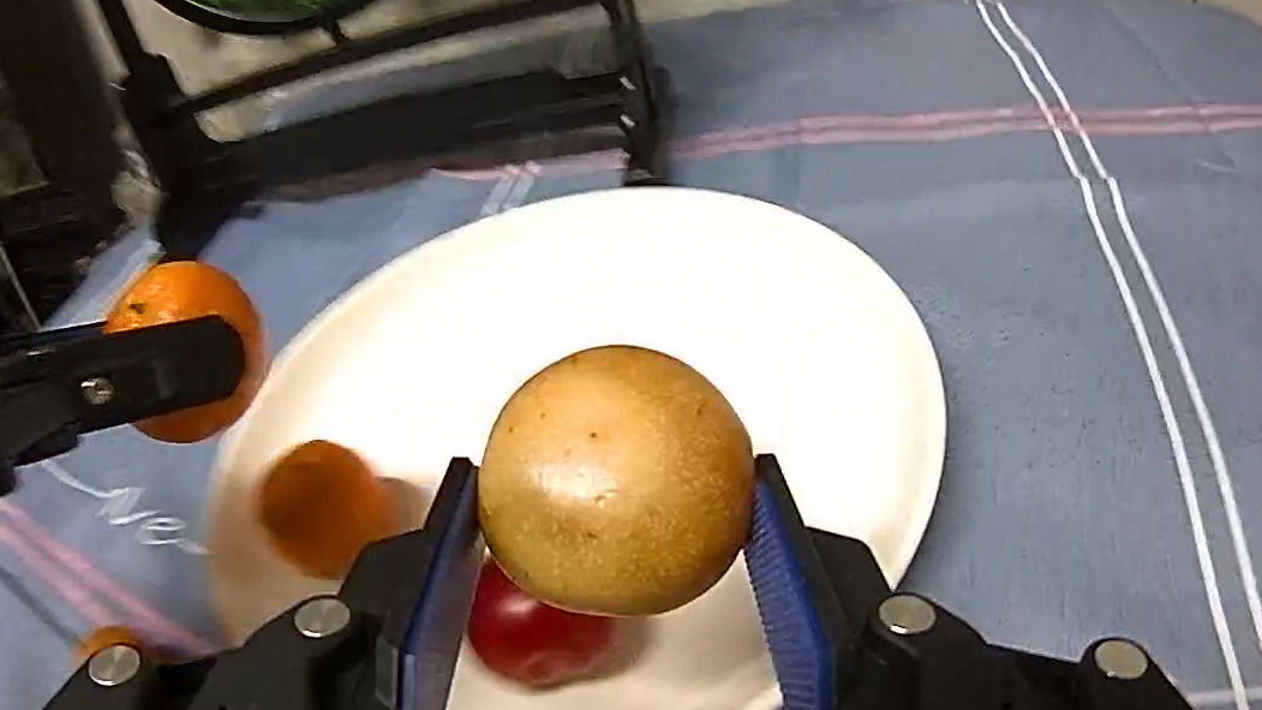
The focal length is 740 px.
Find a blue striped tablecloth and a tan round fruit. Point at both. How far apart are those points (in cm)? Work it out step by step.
Blue striped tablecloth: pixel (1230, 346), depth: about 19.7 cm
Tan round fruit: pixel (617, 478), depth: about 10.5 cm
Offset across the image: about 22.0 cm
Depth offset = 19.7 - 10.5 = 9.2 cm
Total distance = sqrt(offset across the image^2 + depth offset^2) = sqrt(22.0^2 + 9.2^2) = 23.8 cm
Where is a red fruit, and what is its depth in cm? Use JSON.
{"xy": [539, 634], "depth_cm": 16.6}
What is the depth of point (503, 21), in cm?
38.1
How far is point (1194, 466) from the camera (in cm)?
17.3
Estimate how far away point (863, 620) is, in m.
0.078
